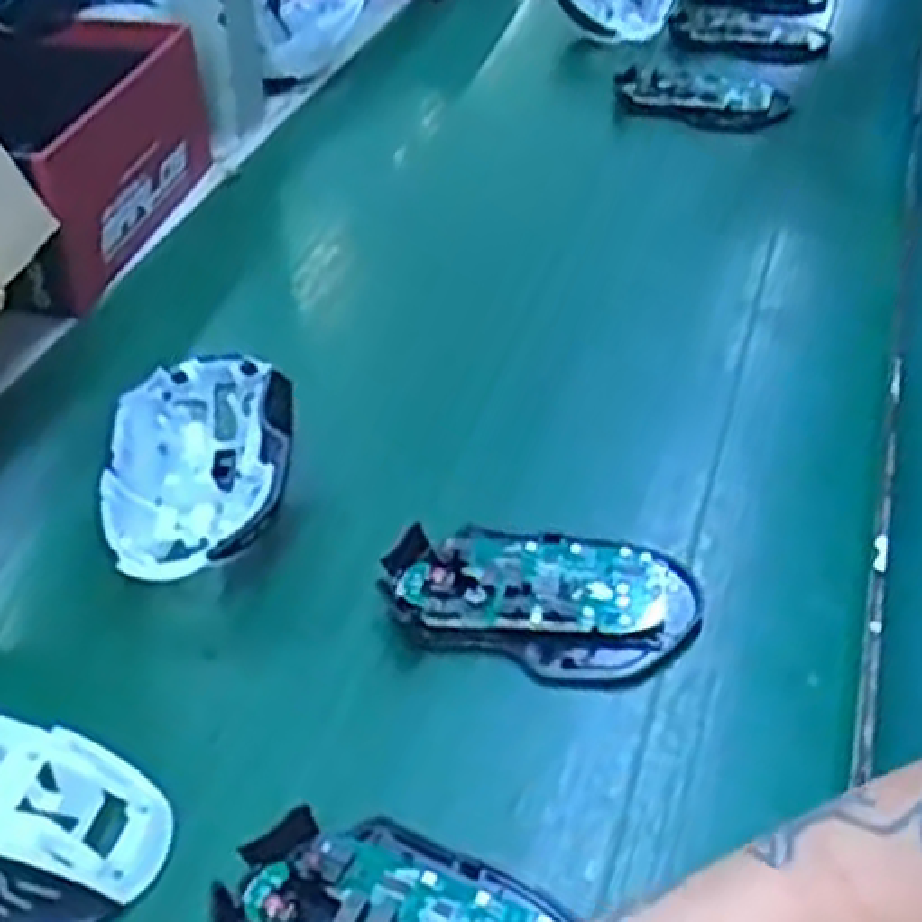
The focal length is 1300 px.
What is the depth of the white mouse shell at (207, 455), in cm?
52.4
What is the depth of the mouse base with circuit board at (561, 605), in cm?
48.7
